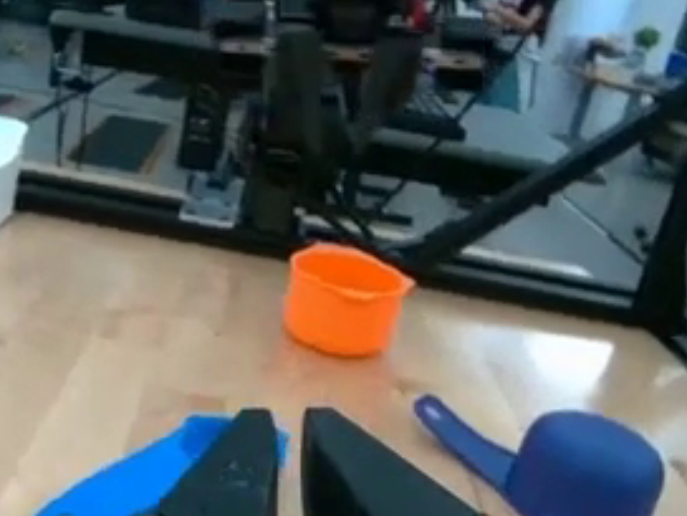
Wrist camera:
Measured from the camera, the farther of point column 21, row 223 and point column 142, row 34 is point column 142, row 34.
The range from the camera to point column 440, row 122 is 1193 mm.
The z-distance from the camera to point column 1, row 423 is 399 mm.
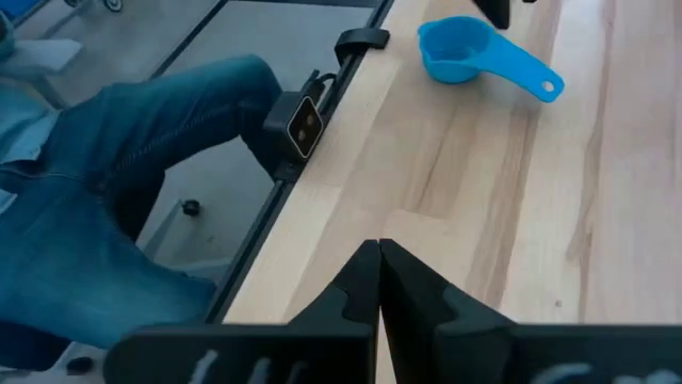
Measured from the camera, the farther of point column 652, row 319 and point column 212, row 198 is point column 212, row 198.
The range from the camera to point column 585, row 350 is 35 mm.
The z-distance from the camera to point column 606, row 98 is 290 mm.
